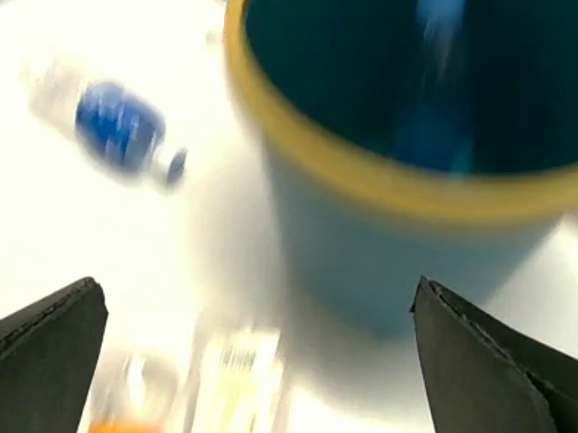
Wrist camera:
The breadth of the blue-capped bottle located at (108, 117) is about 0.07 m.
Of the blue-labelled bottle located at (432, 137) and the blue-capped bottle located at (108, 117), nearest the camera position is the blue-labelled bottle.
